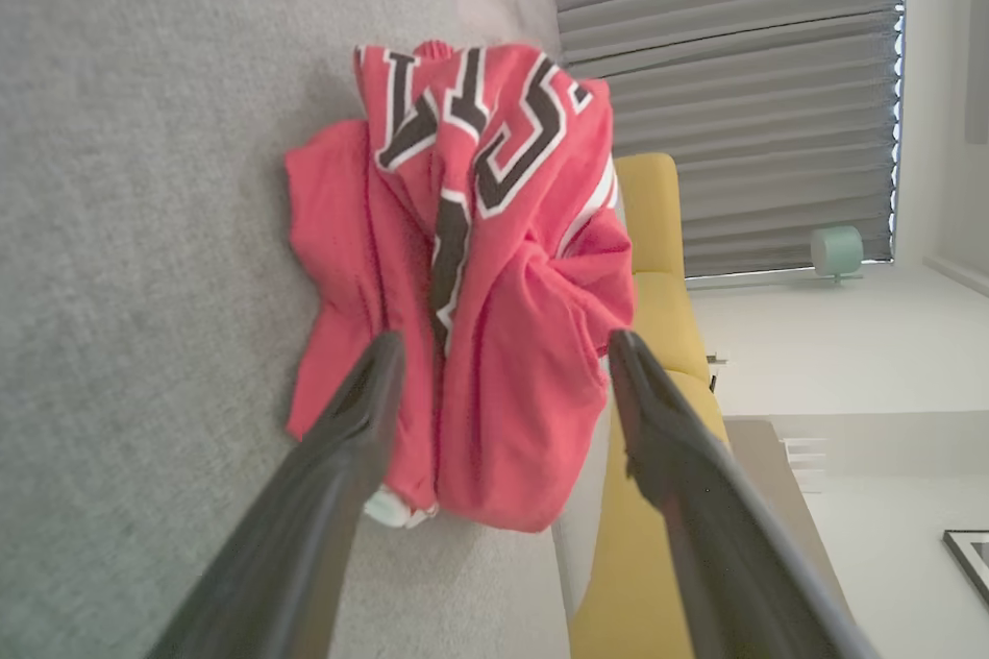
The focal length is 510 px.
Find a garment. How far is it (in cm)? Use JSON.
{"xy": [471, 303], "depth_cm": 14.5}
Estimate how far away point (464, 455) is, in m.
0.16
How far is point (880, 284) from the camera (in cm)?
254.4
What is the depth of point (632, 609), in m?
0.84
